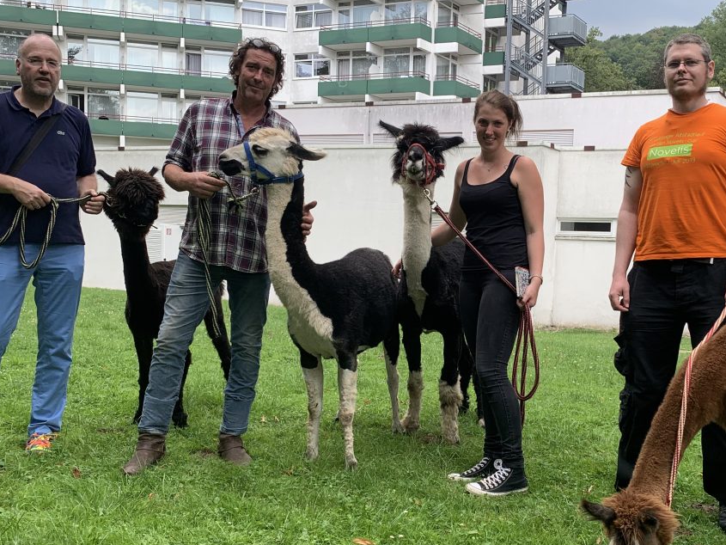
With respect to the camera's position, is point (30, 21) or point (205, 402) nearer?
point (205, 402)

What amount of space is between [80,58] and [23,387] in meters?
43.8

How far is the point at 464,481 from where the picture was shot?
459cm

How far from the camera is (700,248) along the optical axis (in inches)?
143

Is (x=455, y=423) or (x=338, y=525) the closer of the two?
(x=338, y=525)

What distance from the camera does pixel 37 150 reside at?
4.92 meters

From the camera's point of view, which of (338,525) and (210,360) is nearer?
(338,525)

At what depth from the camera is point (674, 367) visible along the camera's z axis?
3.89 m

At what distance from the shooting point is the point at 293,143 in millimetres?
4662

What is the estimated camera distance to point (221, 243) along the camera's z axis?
468 centimetres

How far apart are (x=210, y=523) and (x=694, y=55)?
3.55m

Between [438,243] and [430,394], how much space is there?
109 inches

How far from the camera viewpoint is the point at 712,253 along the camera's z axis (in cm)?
361

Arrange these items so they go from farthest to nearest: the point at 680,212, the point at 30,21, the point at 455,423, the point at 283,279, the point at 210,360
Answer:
the point at 30,21 → the point at 210,360 → the point at 455,423 → the point at 283,279 → the point at 680,212

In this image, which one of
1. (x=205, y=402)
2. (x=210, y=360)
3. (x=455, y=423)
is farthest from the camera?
(x=210, y=360)

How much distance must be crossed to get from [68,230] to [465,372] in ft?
11.0

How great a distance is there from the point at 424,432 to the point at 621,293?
254 centimetres

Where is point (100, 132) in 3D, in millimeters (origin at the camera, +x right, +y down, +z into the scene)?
(-15299, -8129, 45037)

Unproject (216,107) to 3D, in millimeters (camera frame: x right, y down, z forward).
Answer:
(-911, -1040, 4770)

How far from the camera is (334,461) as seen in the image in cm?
505

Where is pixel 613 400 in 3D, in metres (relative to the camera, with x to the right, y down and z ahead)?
(2.80, 1.42, 7.66)

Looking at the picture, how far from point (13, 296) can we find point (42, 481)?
1189mm

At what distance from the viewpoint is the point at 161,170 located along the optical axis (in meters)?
4.95
